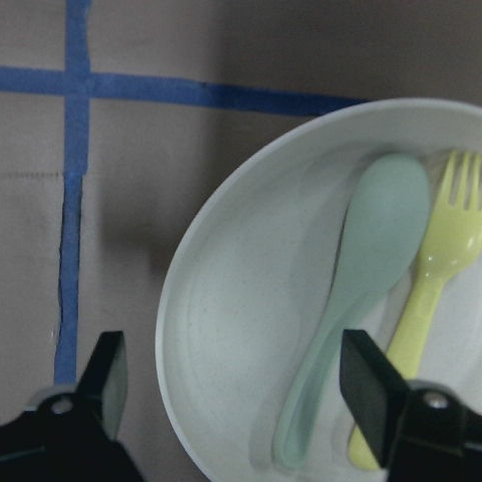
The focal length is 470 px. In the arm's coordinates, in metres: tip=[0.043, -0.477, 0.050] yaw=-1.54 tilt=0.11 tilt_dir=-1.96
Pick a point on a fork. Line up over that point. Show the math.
Fork: at (458, 223)
Going straight down, the gripper lands at: (214, 290)
Offset right in the picture ≈ 0.103 m
Offset up in the picture ≈ 0.032 m
Picture right, in the arm's axes = (cos(yaw), sin(yaw)) = (cos(-1.54), sin(-1.54)) = (0.031, -1.000)
Picture up, in the arm's axes = (-sin(yaw), cos(yaw)) = (1.000, 0.031)
Move = offset right × picture right + offset up × picture up = 0.103 × (0.031, -1.000) + 0.032 × (1.000, 0.031) = (0.035, -0.102) m
New position = tip + move = (0.043, -0.477) + (0.035, -0.102) = (0.078, -0.579) m
Distance to move = √(0.035² + (-0.102)²) = 0.108 m
Lined up already (within 0.02 m)? 0.108 ≥ 0.02, so no
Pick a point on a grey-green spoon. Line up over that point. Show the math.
Grey-green spoon: at (387, 216)
Going straight down, the gripper lands at: (214, 290)
Offset right in the picture ≈ 0.074 m
Offset up in the picture ≈ 0.035 m
Picture right, in the arm's axes = (cos(yaw), sin(yaw)) = (cos(-1.54), sin(-1.54)) = (0.031, -1.000)
Picture up, in the arm's axes = (-sin(yaw), cos(yaw)) = (1.000, 0.031)
Move = offset right × picture right + offset up × picture up = 0.074 × (0.031, -1.000) + 0.035 × (1.000, 0.031) = (0.037, -0.073) m
New position = tip + move = (0.043, -0.477) + (0.037, -0.073) = (0.080, -0.550) m
Distance to move = √(0.037² + (-0.073)²) = 0.082 m
Lined up already (within 0.02 m)? 0.082 ≥ 0.02, so no
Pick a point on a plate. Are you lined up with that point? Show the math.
Plate: at (246, 286)
Going straight down, the gripper lands at: (214, 290)
Offset right in the picture ≈ 0.015 m
Offset up in the picture ≈ 0.002 m
Picture right, in the arm's axes = (cos(yaw), sin(yaw)) = (cos(-1.54), sin(-1.54)) = (0.031, -1.000)
Picture up, in the arm's axes = (-sin(yaw), cos(yaw)) = (1.000, 0.031)
Move = offset right × picture right + offset up × picture up = 0.015 × (0.031, -1.000) + 0.002 × (1.000, 0.031) = (0.002, -0.015) m
New position = tip + move = (0.043, -0.477) + (0.002, -0.015) = (0.045, -0.492) m
Distance to move = √(0.002² + (-0.015)²) = 0.015 m
Lined up (within 0.02 m)? 0.015 < 0.02, so yes
